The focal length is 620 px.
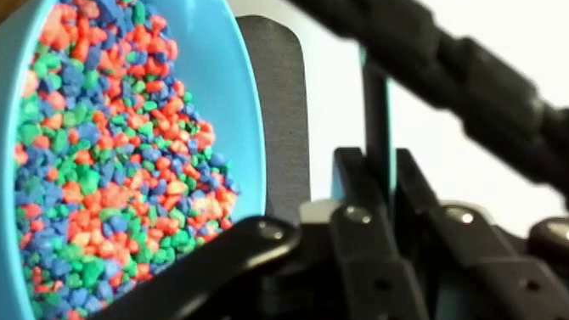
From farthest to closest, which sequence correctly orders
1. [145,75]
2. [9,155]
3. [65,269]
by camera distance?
[145,75]
[65,269]
[9,155]

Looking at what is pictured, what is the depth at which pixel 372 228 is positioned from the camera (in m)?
0.124

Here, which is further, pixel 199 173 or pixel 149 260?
pixel 199 173

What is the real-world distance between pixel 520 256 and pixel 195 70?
0.202 meters

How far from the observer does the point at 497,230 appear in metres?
0.126

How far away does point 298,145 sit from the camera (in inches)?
61.04

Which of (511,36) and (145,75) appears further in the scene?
(511,36)

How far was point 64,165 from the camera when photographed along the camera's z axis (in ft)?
0.722

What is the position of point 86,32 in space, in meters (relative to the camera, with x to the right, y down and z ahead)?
(-0.072, -0.046, 0.221)

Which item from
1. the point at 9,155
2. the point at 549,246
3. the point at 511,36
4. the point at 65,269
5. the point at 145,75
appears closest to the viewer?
the point at 549,246

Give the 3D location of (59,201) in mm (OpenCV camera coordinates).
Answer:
(-80, 15, 219)

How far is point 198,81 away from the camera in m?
0.289

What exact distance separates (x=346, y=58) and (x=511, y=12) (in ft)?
1.424

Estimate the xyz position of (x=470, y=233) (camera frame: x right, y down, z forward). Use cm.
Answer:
(3.6, 1.4, 12.4)

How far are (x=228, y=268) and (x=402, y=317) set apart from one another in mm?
32

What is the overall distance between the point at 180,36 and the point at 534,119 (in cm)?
19.4

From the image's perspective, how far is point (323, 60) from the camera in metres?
1.699

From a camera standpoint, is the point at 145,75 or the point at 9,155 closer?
the point at 9,155

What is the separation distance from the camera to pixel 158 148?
268mm

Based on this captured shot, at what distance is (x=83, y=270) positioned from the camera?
223mm

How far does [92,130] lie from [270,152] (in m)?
1.270

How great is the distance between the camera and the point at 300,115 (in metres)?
1.557

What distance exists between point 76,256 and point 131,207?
1.42 inches
